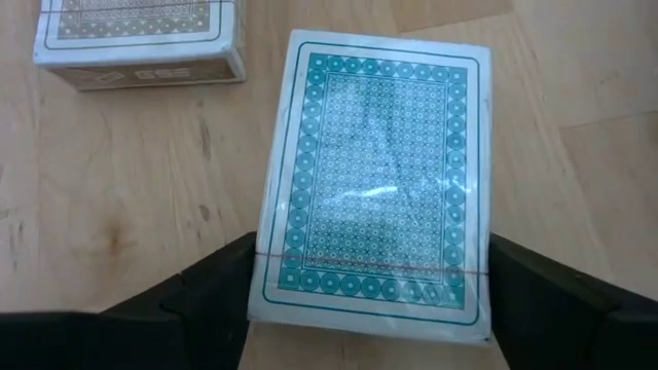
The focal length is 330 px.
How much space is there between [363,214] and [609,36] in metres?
0.12

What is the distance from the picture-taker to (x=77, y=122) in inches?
4.44

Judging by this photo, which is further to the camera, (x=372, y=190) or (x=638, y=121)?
(x=638, y=121)

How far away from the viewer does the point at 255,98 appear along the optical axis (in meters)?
0.12

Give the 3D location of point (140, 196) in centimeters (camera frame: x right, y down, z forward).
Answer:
(-6.2, 0.3, 10.8)

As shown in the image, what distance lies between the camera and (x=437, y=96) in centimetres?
9.8

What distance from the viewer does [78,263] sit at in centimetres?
10.3

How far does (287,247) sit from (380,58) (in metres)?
0.06

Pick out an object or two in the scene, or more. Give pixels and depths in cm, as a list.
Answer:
- teal-backed pack (375, 175): 9.3 cm

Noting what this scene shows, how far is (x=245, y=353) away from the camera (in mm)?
101

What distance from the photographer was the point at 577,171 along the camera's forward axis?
114 millimetres

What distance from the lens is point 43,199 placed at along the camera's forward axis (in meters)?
0.11

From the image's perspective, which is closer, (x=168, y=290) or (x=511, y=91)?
(x=168, y=290)

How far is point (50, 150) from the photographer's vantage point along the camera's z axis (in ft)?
0.36

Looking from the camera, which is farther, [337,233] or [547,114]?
[547,114]

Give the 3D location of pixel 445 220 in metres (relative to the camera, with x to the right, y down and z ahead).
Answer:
(0.031, 0.009, 0.090)

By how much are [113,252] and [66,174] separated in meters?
0.03

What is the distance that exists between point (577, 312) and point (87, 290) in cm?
12.8
